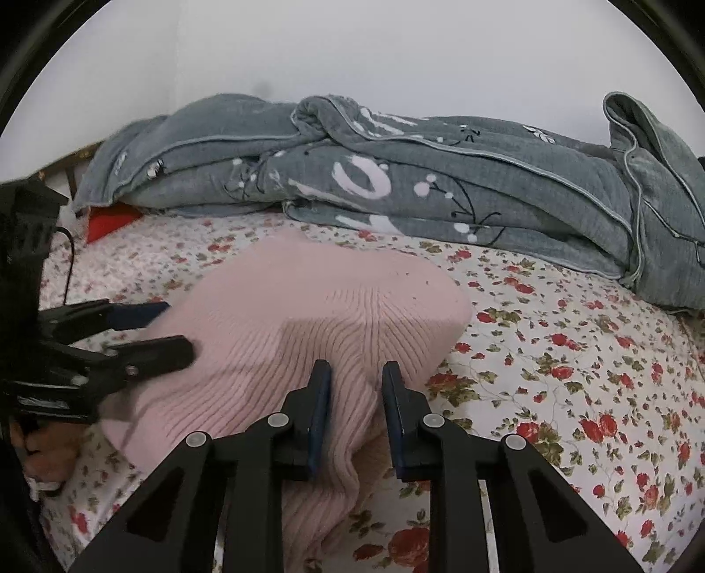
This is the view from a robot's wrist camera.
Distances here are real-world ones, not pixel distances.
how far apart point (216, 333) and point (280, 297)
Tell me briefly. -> The estimated distance from point (280, 297) to point (216, 333) is 5.0 cm.
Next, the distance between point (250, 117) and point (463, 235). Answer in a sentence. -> The real-world distance between point (250, 117) and point (463, 235) is approximately 49.8 cm.
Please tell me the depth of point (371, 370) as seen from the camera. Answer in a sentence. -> From the viewpoint of this photo, point (371, 370) is 11.5 cm away.
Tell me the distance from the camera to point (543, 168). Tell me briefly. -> Looking through the camera, point (543, 168) is about 28.1 cm away.
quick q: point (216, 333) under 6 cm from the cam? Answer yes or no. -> No.
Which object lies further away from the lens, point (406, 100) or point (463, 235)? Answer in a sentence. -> Of point (406, 100) and point (463, 235), the more distant from the viewpoint is point (406, 100).
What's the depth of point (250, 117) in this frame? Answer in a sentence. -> From where the picture was taken, point (250, 117) is about 46.0 cm away.
